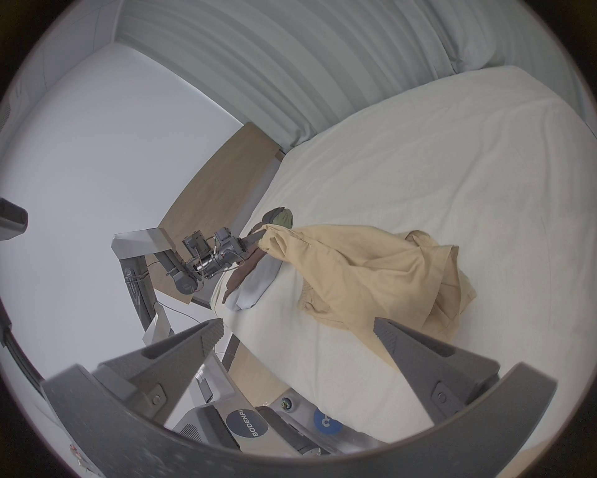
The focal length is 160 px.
Query: What's farther from the viewpoint: point (x=387, y=266) or point (x=164, y=138)?
Result: Farther: point (x=164, y=138)
Query: From the camera, how far is point (x=238, y=337)?
Result: Somewhere near 53.9 centimetres.
Query: Which one is less deep in the scene, point (x=419, y=159) or point (x=218, y=199)?
Result: Going with point (x=419, y=159).
